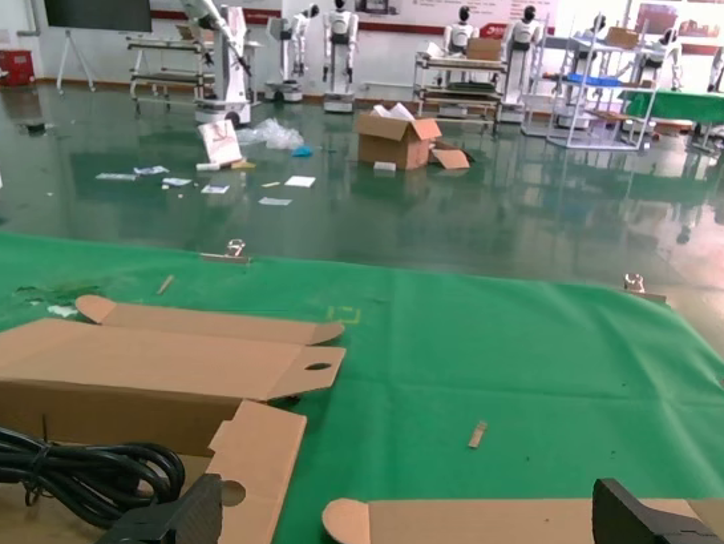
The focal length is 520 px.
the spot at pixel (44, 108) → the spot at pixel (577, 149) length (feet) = 17.7
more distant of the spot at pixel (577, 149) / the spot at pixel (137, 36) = spot at pixel (137, 36)
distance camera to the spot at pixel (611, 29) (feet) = 16.4
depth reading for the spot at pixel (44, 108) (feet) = 17.5
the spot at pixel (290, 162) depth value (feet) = 13.7
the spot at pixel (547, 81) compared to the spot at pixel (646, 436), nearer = spot at pixel (646, 436)
